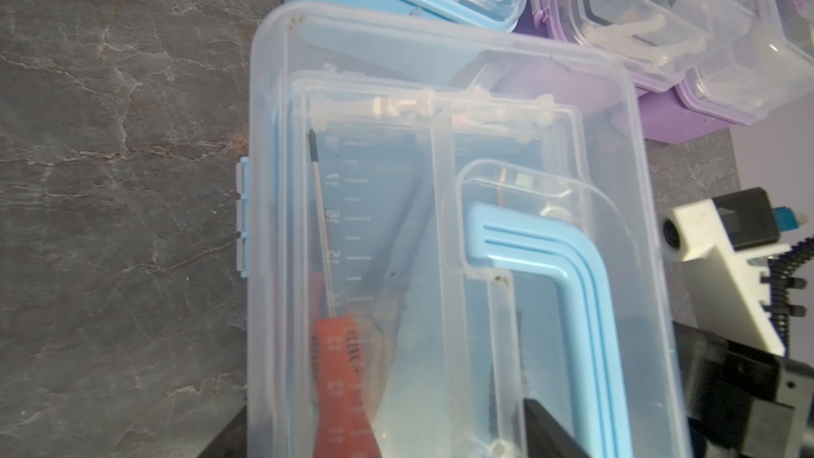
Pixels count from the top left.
(1) gripper to the lid located at (661, 19): go left or go right?
Solution: right
(2) What forward advance puts the fingertips level with the lid located at (661, 19)?
Solution: 210 millimeters
